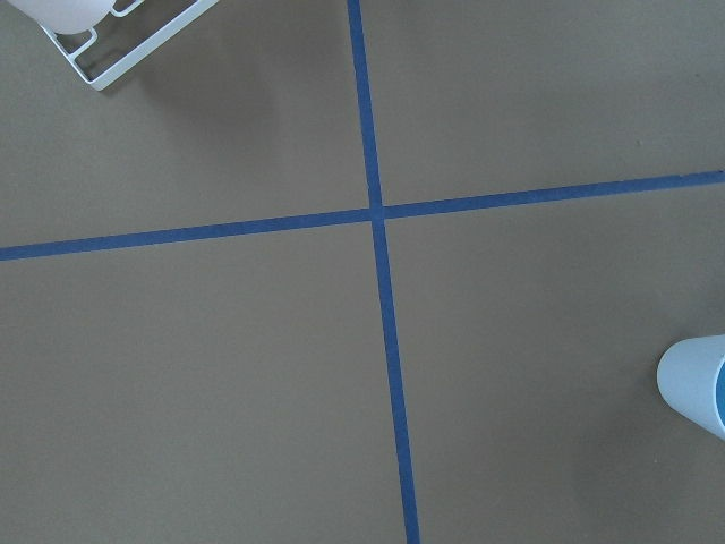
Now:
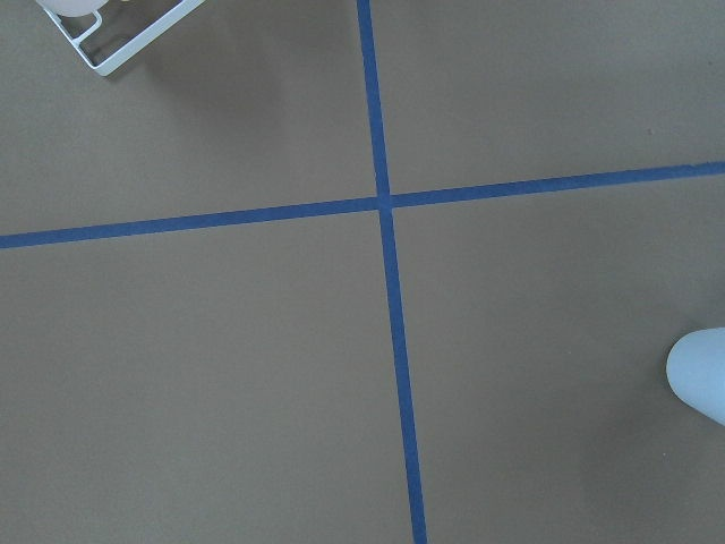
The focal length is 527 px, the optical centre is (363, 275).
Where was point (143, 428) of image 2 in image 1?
[139, 439]
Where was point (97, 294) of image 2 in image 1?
[94, 305]
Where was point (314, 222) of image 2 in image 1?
[307, 234]
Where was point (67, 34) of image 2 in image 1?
[63, 50]
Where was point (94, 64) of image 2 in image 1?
[89, 78]
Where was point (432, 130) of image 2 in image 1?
[423, 142]
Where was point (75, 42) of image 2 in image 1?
[70, 57]
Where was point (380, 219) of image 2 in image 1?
[372, 230]
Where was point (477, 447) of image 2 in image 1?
[470, 455]
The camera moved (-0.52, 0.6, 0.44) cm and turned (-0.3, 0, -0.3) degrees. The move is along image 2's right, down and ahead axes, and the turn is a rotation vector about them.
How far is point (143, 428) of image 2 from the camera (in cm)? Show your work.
In image 1: (139, 439)
Lens distortion: small
With the camera's turn undone = (139, 439) rotated by (0.3, 0, 0.3) degrees = (139, 435)
Shift in y = 435 - 428 = 7 px, too small to triangulate
Depth by eye ~ 39.6 cm
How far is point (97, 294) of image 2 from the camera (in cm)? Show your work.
In image 1: (94, 305)
Lens distortion: small
With the camera's turn undone = (94, 305) rotated by (0.3, 0, 0.3) degrees = (94, 301)
Shift in y = 301 - 294 = 7 px, too small to triangulate
Depth by eye ~ 40.0 cm
